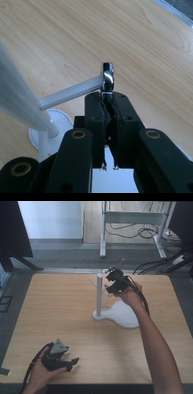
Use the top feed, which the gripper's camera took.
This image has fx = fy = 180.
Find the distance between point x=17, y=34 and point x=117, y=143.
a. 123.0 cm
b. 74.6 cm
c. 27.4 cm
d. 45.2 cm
c. 27.4 cm
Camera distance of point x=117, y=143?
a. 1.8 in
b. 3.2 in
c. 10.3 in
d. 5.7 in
b. 3.2 in
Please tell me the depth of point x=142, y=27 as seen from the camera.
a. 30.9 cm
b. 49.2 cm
a. 30.9 cm
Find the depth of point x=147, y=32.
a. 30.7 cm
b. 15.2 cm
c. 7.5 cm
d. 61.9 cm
a. 30.7 cm
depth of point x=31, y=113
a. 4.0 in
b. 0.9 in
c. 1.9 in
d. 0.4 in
a. 4.0 in
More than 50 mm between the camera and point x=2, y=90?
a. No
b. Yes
b. Yes
